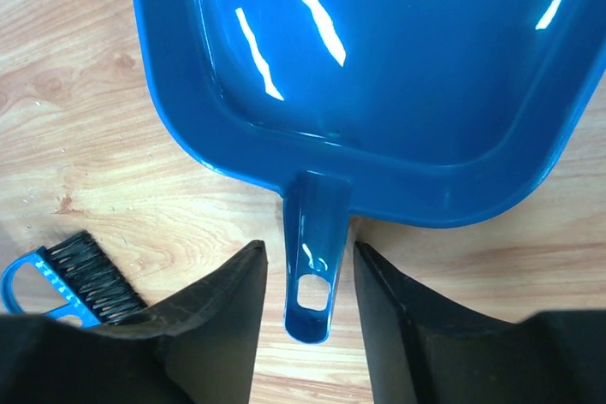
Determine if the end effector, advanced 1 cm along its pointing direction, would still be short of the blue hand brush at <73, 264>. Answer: Yes.
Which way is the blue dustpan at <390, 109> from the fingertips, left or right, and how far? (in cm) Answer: right by 2.9
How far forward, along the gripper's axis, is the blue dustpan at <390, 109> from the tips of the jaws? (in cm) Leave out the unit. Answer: 1.2
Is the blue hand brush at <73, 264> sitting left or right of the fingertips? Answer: left
